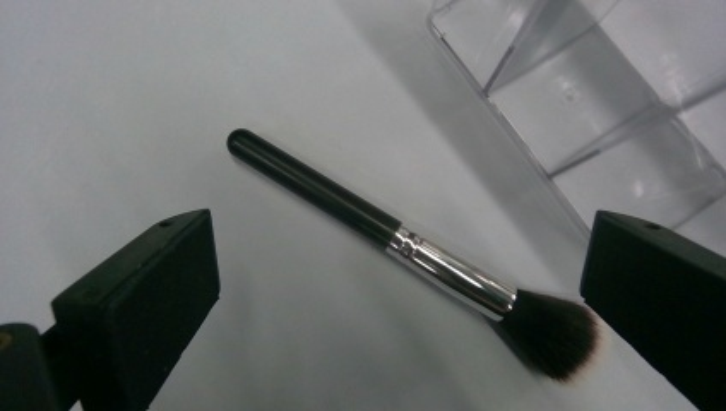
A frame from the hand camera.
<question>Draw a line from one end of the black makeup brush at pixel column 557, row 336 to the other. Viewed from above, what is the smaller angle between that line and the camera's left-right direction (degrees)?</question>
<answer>28 deg</answer>
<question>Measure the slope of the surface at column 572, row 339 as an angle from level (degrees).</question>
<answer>15 deg</answer>
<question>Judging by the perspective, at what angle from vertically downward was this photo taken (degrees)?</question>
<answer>9 deg</answer>
